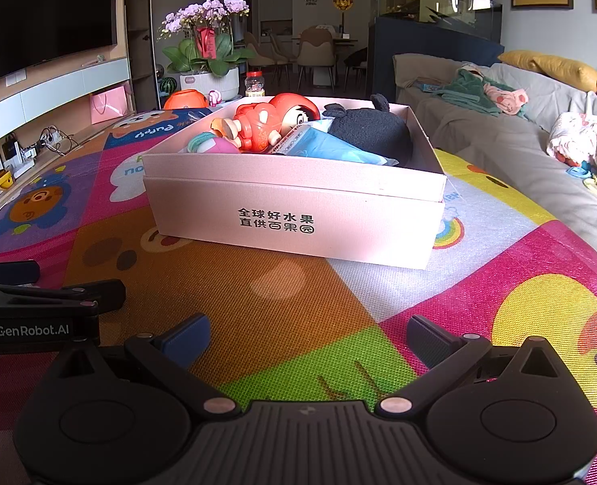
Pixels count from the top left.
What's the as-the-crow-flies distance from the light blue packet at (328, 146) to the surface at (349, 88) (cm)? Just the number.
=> 378.8
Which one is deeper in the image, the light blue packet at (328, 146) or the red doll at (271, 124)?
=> red doll
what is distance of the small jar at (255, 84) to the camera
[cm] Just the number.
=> 108.6
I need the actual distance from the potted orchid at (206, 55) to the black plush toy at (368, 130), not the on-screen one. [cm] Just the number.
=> 107.7
